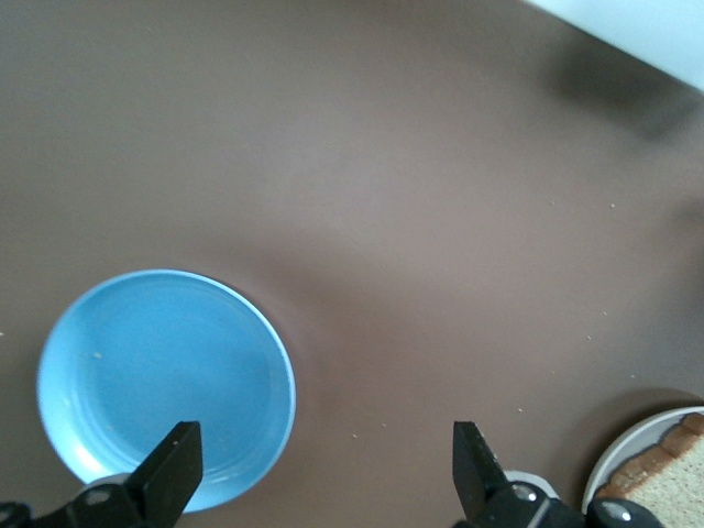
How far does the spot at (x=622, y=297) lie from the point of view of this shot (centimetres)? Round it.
37 centimetres.
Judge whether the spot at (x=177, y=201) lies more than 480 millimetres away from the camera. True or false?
False.
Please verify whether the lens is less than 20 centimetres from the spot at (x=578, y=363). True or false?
False.
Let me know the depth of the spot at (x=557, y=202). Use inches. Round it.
14 inches.
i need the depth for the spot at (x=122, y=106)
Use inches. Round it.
13 inches.
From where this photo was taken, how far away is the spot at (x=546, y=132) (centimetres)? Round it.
35 centimetres.
